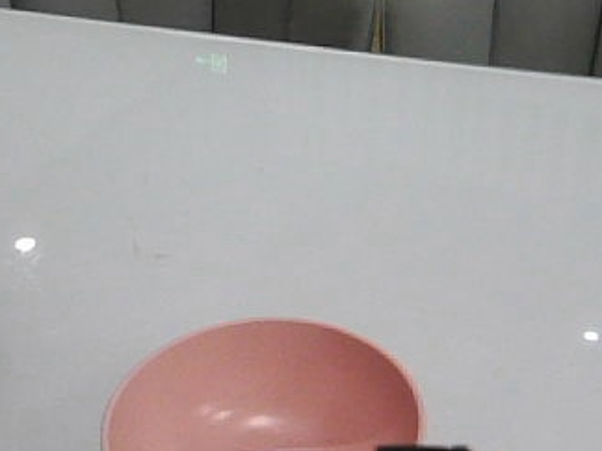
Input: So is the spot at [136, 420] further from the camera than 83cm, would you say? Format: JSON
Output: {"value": false}
